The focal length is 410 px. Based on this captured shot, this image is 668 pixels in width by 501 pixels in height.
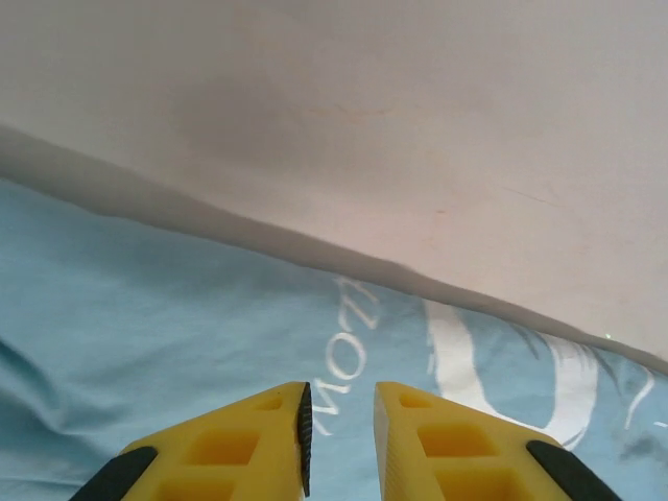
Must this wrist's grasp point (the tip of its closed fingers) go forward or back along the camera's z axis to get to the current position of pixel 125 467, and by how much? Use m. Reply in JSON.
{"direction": "back", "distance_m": 0.035}

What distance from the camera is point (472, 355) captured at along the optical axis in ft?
0.515

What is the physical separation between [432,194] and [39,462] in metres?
0.158

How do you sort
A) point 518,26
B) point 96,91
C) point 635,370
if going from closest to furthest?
point 96,91 → point 518,26 → point 635,370

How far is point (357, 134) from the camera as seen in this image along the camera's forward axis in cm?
13.5

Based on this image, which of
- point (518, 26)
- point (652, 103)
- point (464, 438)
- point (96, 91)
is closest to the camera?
point (464, 438)

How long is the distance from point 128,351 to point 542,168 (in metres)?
0.157

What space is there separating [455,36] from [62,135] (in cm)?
12.4

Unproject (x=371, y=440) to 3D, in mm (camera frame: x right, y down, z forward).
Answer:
(14, 75, 160)

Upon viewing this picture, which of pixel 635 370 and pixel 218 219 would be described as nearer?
pixel 218 219

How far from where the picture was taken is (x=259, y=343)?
131mm

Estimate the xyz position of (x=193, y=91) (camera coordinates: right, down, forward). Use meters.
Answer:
(-0.041, -0.046, 0.120)

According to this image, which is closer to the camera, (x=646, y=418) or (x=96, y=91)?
(x=96, y=91)

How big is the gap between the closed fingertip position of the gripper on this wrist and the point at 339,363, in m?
0.046

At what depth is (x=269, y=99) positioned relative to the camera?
12.5 centimetres

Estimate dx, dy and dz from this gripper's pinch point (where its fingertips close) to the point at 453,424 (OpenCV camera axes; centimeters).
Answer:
(1.9, -0.5, -2.3)

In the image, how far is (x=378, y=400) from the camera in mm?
85

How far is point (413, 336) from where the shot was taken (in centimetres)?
14.5

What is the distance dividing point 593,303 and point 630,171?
5.8cm

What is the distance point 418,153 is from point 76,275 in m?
0.111

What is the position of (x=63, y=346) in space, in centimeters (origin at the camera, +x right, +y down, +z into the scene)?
(-7.9, 2.8, 11.8)

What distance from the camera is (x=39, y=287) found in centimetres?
11.1

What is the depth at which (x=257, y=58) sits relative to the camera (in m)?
0.121

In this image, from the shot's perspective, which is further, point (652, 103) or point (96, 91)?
point (652, 103)

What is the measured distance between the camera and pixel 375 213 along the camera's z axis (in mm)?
144

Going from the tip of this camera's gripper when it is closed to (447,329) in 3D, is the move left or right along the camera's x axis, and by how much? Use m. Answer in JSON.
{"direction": "right", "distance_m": 0.040}

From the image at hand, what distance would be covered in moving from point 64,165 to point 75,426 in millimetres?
82
